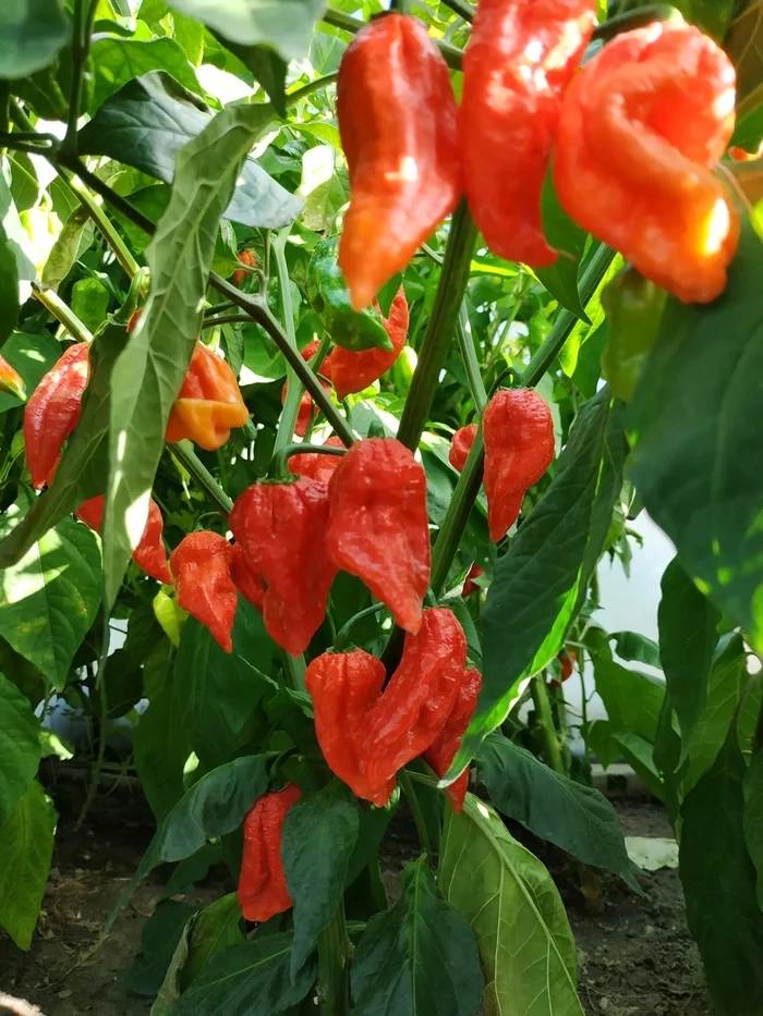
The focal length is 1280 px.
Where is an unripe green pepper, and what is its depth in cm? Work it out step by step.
Location: (630, 328)
Edge pixels: (619, 398), (638, 272)
Apparent size = sqrt((638 - 619)^2 + (398 - 272)^2) = 127 px
Physical size ≈ 3.1 cm
Depth = focal length * physical size / apparent size = 1280 * 3.1 / 127 = 31.2 cm
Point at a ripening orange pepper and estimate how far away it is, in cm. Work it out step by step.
Location: (654, 156)
Edge pixels: (637, 29), (678, 297)
Apparent size = sqrt((678 - 637)^2 + (297 - 29)^2) = 271 px
Physical size ≈ 6.2 cm
Depth = focal length * physical size / apparent size = 1280 * 6.2 / 271 = 29.3 cm
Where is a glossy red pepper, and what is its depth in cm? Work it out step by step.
Location: (383, 525)
Edge pixels: (365, 440), (402, 627)
Apparent size = sqrt((402 - 365)^2 + (627 - 440)^2) = 191 px
Physical size ≈ 6.1 cm
Depth = focal length * physical size / apparent size = 1280 * 6.1 / 191 = 40.9 cm
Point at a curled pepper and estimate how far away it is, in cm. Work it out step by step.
Location: (394, 148)
Edge pixels: (367, 305), (402, 15)
Apparent size = sqrt((402 - 367)^2 + (305 - 15)^2) = 292 px
Physical size ≈ 7.1 cm
Depth = focal length * physical size / apparent size = 1280 * 7.1 / 292 = 31.1 cm
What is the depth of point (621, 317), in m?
0.312
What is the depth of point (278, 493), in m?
0.444
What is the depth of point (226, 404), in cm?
48.4
